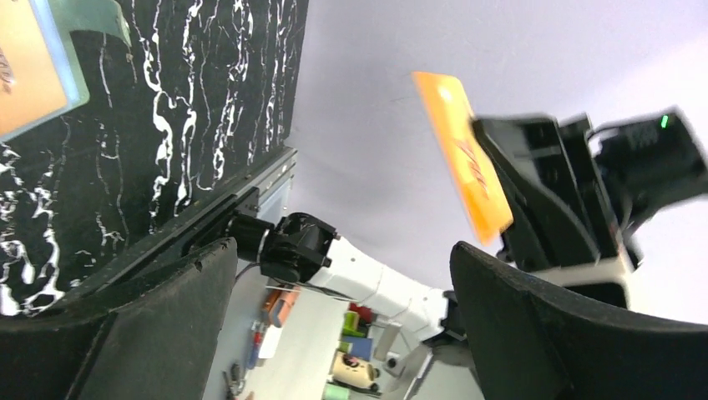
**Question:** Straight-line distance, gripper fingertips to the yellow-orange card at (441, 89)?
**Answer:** 9.2 cm in a straight line.

